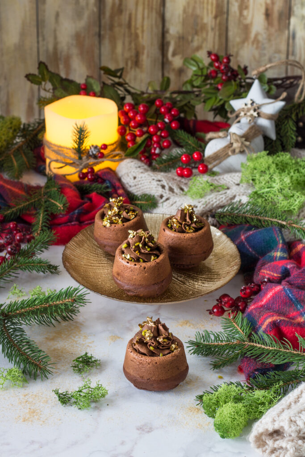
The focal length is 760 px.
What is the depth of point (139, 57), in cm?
129.9
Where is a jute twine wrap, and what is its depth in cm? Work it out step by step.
Position in the image: (73, 158)
Edge pixels: (45, 157), (123, 156)
Span in the image = √((123 - 45)² + (157 - 156)²) = 78 px
Real span ≈ 10.5 cm
Depth = focal length · real span / span in the image = 760 · 10.5 / 78 = 102.3 cm
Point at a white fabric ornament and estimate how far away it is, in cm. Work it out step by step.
Position in the image: (265, 108)
Edge pixels: (248, 91), (275, 137)
Span in the image = √((275 - 248)² + (137 - 91)²) = 53 px
Real span ≈ 7.3 cm
Depth = focal length · real span / span in the image = 760 · 7.3 / 53 = 104.7 cm
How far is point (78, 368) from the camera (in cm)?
74.9
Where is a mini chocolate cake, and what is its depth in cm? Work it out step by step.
Position in the image: (155, 358)
Edge pixels: (148, 317), (161, 389)
Span in the image = √((161 - 148)² + (389 - 317)²) = 73 px
Real span ≈ 6.9 cm
Depth = focal length · real span / span in the image = 760 · 6.9 / 73 = 71.8 cm
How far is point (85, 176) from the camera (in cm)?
102.1
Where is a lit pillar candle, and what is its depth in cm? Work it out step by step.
Position in the image: (80, 115)
Edge pixels: (50, 141), (116, 106)
Span in the image = √((116 - 50)² + (141 - 106)²) = 75 px
Real span ≈ 10.3 cm
Depth = focal length · real span / span in the image = 760 · 10.3 / 75 = 104.4 cm
